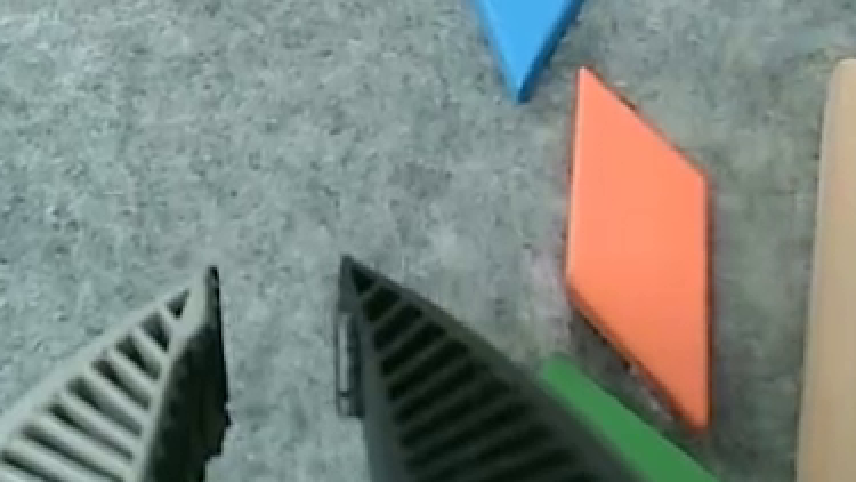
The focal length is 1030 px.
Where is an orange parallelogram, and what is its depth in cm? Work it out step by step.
Location: (635, 199)
Endpoints: (567, 248), (706, 248)
Apparent span = 706 − 567 = 139 px
Real span ≈ 2.5 cm
Distance from the camera = focal length × real span ÷ apparent span = 1030 × 2.5 ÷ 139 = 18.5 cm
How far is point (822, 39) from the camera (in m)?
0.220
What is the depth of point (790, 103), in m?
0.214
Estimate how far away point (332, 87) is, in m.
0.228
